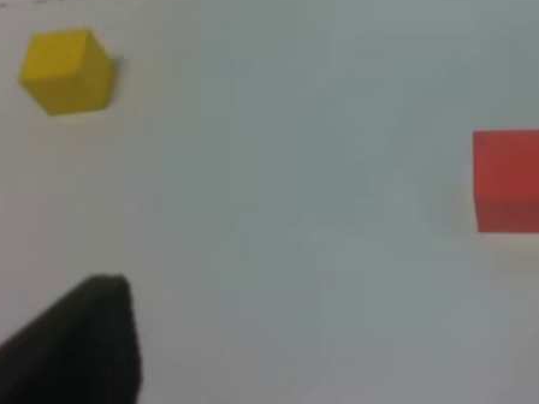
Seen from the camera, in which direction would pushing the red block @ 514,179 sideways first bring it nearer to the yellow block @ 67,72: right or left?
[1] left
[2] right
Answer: 1
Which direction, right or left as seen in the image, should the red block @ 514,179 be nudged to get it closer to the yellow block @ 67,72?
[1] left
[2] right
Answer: 1
